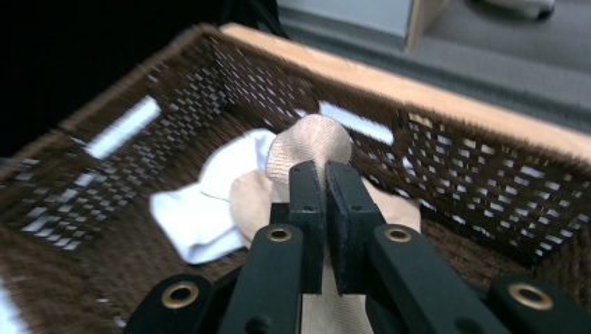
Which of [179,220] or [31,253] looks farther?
[179,220]

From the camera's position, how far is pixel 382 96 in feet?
0.78

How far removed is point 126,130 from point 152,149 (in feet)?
0.14

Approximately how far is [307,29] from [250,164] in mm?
1474

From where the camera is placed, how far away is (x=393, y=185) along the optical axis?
11.44 inches

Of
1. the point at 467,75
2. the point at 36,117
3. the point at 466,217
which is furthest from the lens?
the point at 467,75

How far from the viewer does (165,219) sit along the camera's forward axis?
306 mm

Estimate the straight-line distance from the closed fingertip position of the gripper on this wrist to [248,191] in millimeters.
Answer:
172

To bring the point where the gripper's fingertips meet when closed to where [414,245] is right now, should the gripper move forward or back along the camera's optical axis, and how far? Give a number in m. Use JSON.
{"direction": "back", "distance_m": 0.046}

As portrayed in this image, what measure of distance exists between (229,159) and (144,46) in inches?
52.46

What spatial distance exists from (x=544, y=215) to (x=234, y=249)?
251mm

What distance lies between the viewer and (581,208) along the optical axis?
19.4 cm

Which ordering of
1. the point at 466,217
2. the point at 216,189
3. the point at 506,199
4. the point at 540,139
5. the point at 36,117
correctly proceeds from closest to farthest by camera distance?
1. the point at 506,199
2. the point at 466,217
3. the point at 216,189
4. the point at 540,139
5. the point at 36,117

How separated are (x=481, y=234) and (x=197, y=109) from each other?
323 millimetres

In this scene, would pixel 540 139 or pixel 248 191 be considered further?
pixel 540 139

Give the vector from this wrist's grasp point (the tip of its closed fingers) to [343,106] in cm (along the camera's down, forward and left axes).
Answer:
(-6.2, 15.4, -3.5)

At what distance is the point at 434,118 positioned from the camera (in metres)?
0.22

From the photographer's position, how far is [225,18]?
1443mm

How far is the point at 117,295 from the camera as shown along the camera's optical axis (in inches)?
10.88

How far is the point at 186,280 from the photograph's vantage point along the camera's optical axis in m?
0.06

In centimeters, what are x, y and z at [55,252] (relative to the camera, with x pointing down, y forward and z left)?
(7.8, 27.4, 21.9)

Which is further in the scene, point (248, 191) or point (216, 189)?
point (216, 189)

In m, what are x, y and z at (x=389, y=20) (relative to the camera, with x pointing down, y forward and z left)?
(-0.676, 1.374, -0.436)

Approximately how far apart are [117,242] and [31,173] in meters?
0.10

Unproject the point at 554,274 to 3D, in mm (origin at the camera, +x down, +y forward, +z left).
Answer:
(78, 219, -189)

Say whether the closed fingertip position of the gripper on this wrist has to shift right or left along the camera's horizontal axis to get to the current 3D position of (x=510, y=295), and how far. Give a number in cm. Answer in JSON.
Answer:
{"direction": "right", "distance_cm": 3.2}

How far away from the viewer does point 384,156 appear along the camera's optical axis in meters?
0.27
